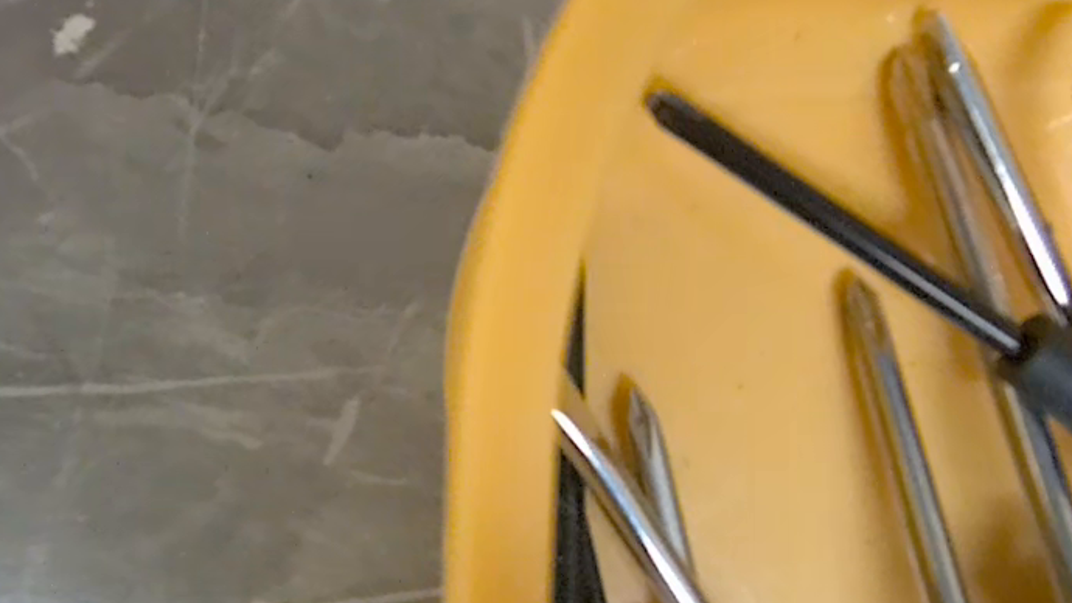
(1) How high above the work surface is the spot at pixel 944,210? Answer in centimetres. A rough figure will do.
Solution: 3 centimetres
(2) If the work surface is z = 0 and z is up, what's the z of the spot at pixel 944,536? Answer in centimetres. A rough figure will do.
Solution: 3 centimetres
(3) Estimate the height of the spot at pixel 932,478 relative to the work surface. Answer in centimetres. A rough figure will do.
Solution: 3 centimetres
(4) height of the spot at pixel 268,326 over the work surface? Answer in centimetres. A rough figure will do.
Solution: 0 centimetres
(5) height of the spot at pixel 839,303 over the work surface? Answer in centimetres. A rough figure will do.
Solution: 3 centimetres
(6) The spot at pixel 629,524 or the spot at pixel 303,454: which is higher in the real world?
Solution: the spot at pixel 629,524
